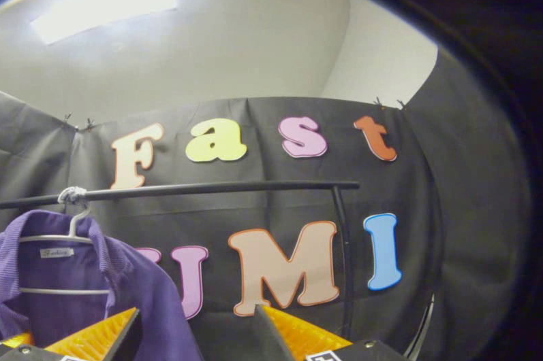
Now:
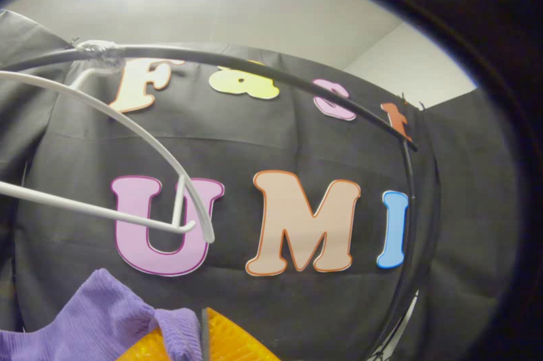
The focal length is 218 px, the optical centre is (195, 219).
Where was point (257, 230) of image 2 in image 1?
[239, 281]
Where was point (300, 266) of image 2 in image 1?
[284, 304]
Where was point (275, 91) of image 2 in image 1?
[243, 149]
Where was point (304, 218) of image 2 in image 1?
[280, 264]
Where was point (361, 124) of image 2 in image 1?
[333, 155]
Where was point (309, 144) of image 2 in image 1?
[279, 195]
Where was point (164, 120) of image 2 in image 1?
[154, 199]
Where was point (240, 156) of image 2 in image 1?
[218, 221]
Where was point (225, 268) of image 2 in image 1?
[220, 312]
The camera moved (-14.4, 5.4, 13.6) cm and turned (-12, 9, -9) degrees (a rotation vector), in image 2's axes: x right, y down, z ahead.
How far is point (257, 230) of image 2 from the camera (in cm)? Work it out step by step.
In image 1: (239, 281)
Lens distortion: too large to triangulate
Depth ≈ 52.7 cm
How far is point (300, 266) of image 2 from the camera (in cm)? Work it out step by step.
In image 1: (284, 304)
Lens distortion: too large to triangulate
Depth ≈ 51.3 cm
